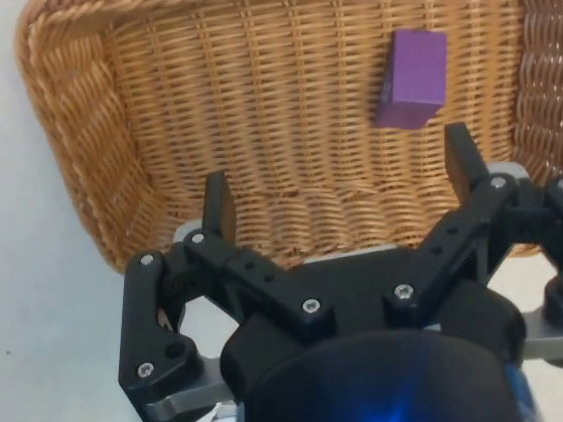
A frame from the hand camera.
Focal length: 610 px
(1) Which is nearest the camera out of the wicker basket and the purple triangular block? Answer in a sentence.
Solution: When the wicker basket and the purple triangular block are compared by distance to the camera, the closer is the purple triangular block.
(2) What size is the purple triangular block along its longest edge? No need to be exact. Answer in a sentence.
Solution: The longest visible dimension of the purple triangular block is 59 mm.
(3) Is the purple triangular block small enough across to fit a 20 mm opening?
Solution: No
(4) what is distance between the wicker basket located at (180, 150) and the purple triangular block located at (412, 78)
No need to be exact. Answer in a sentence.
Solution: The direct distance between the wicker basket and the purple triangular block works out to 150 mm.
